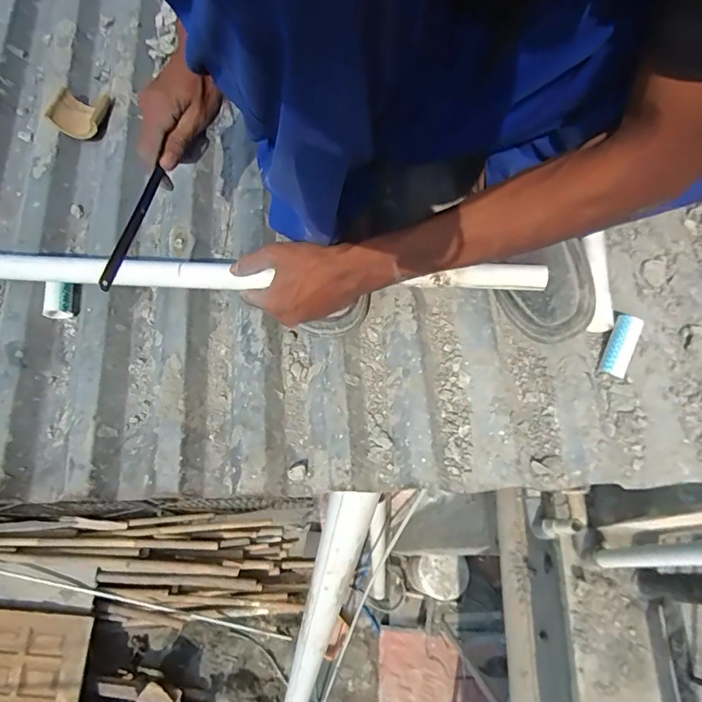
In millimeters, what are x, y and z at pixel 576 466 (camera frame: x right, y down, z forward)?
(228, 117, 472)

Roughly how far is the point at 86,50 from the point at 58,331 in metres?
0.404

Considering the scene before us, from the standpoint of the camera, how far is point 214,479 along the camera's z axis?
1.547 feet

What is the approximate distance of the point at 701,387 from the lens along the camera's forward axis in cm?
50.9

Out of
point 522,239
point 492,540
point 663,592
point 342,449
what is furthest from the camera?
point 492,540

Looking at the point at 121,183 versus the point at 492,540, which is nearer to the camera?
the point at 121,183

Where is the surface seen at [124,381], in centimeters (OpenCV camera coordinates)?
(-24.1, 3.3, 49.8)

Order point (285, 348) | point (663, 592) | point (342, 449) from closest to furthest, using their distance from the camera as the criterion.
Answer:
point (342, 449) < point (285, 348) < point (663, 592)

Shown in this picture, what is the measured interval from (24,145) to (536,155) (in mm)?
616

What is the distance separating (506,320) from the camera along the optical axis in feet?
1.732

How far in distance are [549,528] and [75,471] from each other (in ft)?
2.213

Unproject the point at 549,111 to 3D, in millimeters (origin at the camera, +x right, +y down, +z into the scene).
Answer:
(159, -191, 374)

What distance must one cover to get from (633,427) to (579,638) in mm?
459

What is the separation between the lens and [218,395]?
0.501m

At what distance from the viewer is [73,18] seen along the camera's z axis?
647mm

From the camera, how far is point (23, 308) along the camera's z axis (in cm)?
49.7

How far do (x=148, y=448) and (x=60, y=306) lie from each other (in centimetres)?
18.3

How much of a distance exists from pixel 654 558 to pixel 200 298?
64.0 cm

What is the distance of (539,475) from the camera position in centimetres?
47.9

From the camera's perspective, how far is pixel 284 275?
16.32 inches

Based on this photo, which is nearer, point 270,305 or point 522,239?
point 522,239

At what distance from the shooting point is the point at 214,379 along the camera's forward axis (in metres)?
0.507

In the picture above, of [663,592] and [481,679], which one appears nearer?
[663,592]
